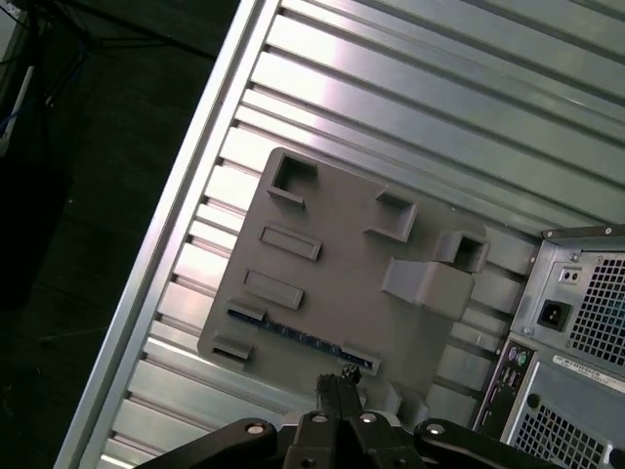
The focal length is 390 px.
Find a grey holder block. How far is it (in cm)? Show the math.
Position in the image: (433, 285)
Edges: (419, 305), (437, 261)
Size in the image = √((437 − 419)² + (305 − 261)²) = 48 px
Physical size ≈ 2.7 cm
Distance from the camera = focal length × physical size / size in the image = 390 × 2.7 / 48 = 21.9 cm
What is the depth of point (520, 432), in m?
0.295
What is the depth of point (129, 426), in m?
0.362
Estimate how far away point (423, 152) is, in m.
0.373
